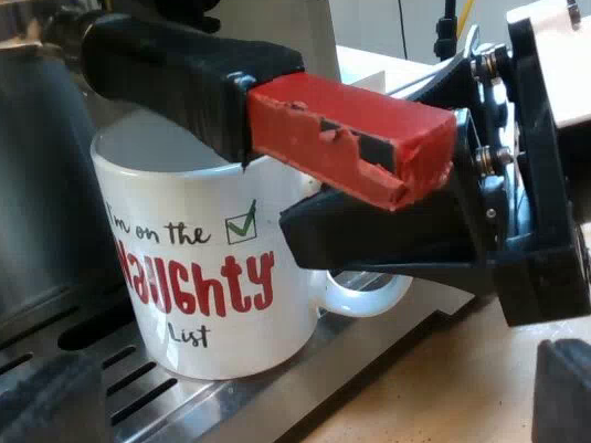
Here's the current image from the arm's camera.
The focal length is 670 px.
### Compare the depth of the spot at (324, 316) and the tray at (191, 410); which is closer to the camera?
tray at (191, 410)

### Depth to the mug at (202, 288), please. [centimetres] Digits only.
24.8

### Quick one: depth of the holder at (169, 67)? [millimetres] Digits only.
175

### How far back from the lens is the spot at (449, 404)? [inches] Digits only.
12.8

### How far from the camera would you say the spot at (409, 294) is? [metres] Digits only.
0.332

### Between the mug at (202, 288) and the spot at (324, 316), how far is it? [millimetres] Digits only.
77

